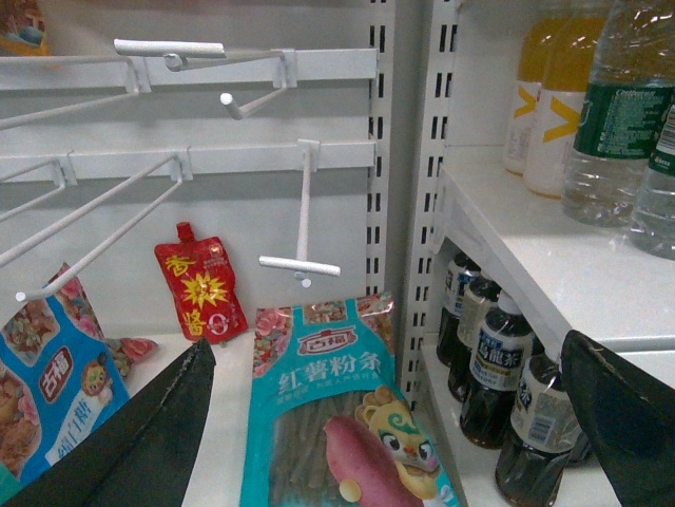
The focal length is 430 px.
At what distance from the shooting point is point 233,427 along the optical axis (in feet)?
1.601

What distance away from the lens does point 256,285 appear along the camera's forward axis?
0.610 meters

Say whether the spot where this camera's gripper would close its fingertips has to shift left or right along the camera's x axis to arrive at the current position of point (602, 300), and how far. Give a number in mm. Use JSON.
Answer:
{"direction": "right", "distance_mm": 163}

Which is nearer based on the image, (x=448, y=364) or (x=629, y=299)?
(x=629, y=299)

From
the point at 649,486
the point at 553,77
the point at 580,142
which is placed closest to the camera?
the point at 649,486

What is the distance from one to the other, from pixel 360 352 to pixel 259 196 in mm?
233

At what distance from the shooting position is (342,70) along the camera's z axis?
0.453 m

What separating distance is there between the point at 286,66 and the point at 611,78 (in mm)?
295

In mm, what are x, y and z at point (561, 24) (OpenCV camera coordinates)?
(202, -226, 393)

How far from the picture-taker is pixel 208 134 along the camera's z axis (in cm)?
48.8

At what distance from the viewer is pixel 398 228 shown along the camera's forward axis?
24.40 inches

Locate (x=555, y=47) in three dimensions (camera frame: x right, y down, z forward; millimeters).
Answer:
(195, -204, 392)

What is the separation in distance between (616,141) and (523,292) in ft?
0.480

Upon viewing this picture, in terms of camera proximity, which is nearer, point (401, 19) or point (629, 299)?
point (629, 299)

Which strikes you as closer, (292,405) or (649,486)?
(649,486)

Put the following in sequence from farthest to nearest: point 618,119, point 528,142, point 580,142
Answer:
1. point 528,142
2. point 580,142
3. point 618,119

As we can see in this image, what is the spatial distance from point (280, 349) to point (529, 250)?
0.354 metres

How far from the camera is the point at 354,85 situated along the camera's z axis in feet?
1.602

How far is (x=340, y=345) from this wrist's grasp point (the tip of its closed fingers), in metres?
0.446

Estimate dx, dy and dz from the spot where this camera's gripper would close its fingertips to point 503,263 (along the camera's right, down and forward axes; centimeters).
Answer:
(12.1, -2.4, 25.0)

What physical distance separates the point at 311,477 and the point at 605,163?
378 mm

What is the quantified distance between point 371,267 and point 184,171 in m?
0.290

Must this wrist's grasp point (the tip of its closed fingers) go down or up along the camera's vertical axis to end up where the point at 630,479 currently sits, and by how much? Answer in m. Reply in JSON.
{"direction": "down", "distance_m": 0.018}

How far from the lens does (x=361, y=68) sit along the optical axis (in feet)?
1.489

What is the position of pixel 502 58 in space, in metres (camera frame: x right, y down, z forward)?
(0.181, -0.240, 0.487)

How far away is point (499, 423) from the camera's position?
496mm

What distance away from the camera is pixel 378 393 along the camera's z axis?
1.524ft
